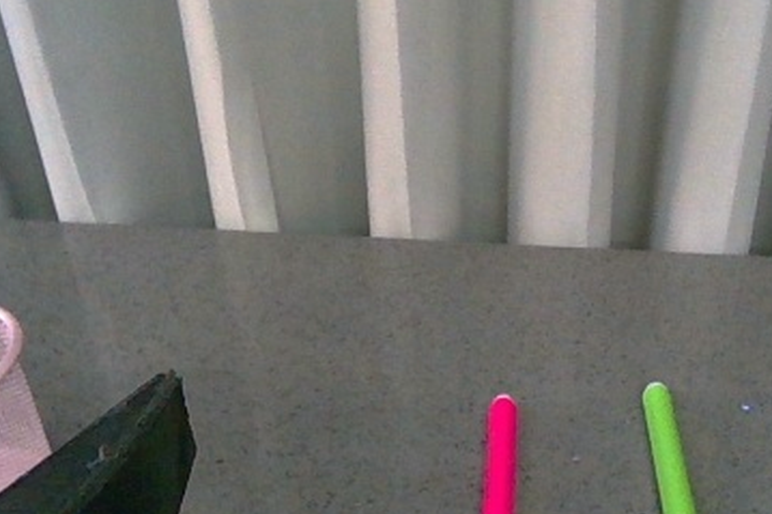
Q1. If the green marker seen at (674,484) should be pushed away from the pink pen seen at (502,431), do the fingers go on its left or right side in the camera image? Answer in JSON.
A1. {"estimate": "left"}

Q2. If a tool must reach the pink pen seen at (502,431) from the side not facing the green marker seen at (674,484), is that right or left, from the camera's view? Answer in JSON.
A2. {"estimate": "left"}

